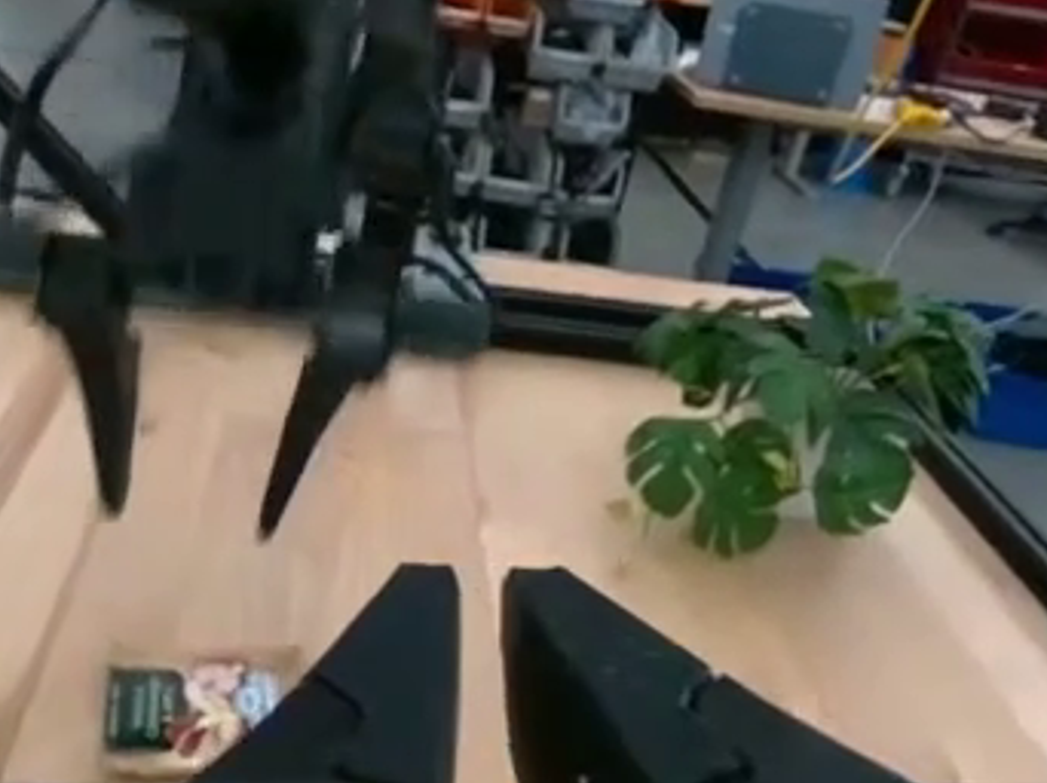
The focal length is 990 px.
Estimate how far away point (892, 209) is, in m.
3.749
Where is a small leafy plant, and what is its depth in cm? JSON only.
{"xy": [821, 383], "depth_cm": 49.5}
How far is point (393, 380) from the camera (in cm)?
63.8
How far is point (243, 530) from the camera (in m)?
0.483
